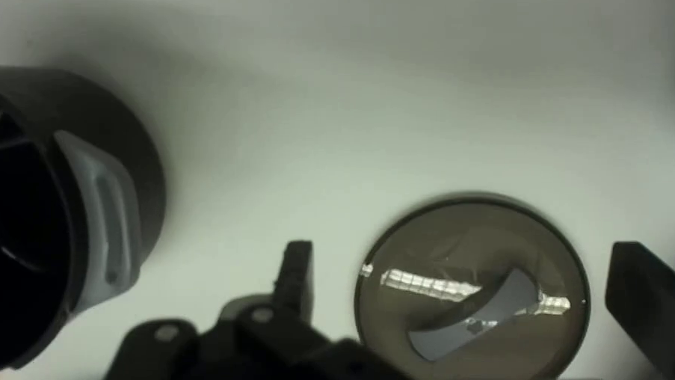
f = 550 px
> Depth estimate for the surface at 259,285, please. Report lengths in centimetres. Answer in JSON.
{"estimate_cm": 28.0}
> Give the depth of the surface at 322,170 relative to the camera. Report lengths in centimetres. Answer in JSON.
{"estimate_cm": 26.2}
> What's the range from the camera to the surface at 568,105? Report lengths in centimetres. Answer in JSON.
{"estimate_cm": 24.3}
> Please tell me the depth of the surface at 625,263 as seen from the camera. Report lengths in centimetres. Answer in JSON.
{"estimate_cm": 14.7}
